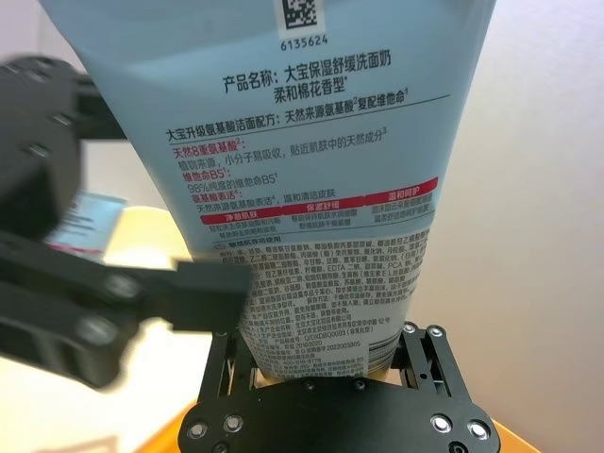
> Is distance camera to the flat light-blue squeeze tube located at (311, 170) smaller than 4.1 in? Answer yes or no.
Yes
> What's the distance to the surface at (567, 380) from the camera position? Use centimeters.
It's about 31.9 cm away.
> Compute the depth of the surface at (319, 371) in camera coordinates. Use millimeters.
I'd say 119 mm.
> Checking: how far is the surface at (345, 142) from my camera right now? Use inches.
2.6 in or so.
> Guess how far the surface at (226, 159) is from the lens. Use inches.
That's 2.7 in.
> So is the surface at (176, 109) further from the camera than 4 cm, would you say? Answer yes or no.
Yes
